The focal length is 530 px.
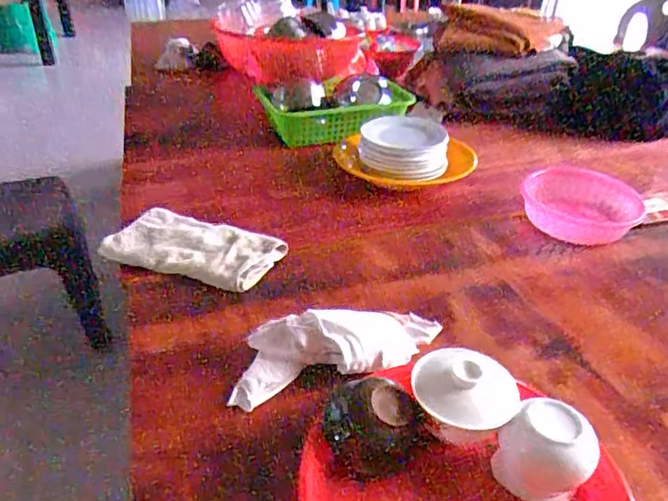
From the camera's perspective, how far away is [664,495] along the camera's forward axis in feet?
1.460

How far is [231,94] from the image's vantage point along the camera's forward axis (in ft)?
3.399

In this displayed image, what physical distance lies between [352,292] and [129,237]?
33.3 centimetres

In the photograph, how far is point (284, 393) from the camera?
52.1 cm

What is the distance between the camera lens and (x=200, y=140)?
3.575ft

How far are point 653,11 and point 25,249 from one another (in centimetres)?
236.6

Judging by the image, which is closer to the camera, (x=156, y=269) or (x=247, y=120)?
(x=156, y=269)

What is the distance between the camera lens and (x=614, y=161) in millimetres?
1044

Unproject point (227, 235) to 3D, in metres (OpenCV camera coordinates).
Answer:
(-0.153, -0.021, 0.760)

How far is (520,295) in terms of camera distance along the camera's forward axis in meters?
0.670

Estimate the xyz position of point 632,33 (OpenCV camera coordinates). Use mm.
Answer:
(1160, -843, 2134)

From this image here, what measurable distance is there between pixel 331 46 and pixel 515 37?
41.0 centimetres

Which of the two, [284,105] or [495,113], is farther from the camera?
[495,113]

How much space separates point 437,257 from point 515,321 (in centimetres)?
14.9

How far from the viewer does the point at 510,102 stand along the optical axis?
1.213 meters

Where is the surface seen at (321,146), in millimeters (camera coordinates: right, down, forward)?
(-25, -205, 1055)

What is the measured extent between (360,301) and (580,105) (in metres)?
0.805

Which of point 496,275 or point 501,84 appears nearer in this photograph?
point 496,275

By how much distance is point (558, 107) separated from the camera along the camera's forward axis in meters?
1.178

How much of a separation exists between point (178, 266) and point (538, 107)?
89.1 centimetres

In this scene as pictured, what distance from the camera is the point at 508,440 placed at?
42.5 cm

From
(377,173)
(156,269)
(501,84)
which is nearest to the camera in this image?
(156,269)

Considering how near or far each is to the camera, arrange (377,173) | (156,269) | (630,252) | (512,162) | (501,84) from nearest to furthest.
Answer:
(156,269), (630,252), (377,173), (512,162), (501,84)
